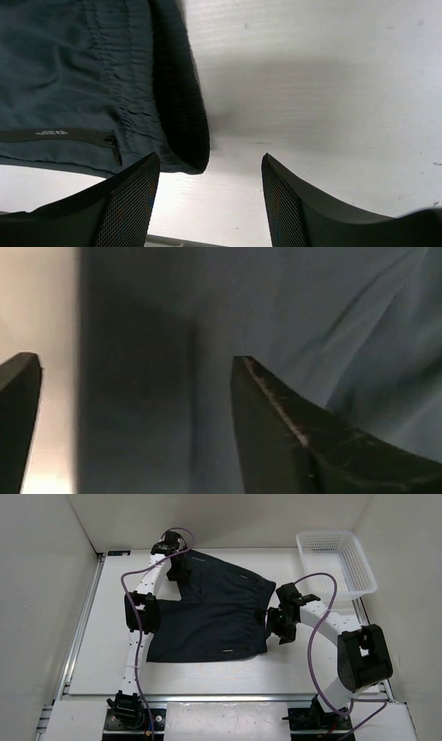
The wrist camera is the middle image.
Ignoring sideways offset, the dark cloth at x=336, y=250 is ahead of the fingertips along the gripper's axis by 5.2 cm.
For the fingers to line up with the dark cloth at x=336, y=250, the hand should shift 7.0 cm to the right.
